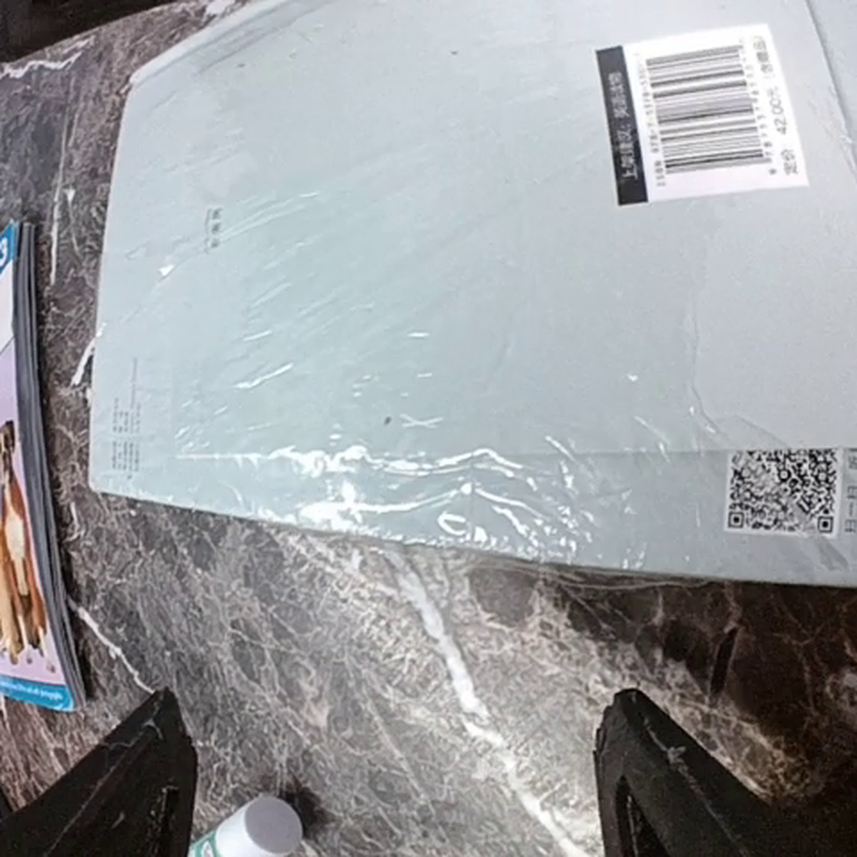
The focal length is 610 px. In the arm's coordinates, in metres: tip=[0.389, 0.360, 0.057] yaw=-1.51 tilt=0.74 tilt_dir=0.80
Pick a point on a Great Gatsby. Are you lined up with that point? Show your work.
Great Gatsby: pixel (484, 286)
Where the gripper would land, going straight down: (491, 675)
Offset right in the picture ≈ 0.010 m
Offset up in the picture ≈ 0.079 m
Picture right, in the arm's axes = (cos(yaw), sin(yaw)) = (cos(-1.51), sin(-1.51)) = (0.061, -0.998)
Picture up, in the arm's axes = (-sin(yaw), cos(yaw)) = (0.998, 0.061)
Move = offset right × picture right + offset up × picture up = 0.010 × (0.061, -0.998) + 0.079 × (0.998, 0.061) = (0.079, -0.005) m
New position = tip + move = (0.389, 0.360) + (0.079, -0.005) = (0.468, 0.355) m
Distance to move = √(0.079² + (-0.005)²) = 0.079 m
Lined up (within 0.02 m)? 0.079 ≥ 0.02, so no
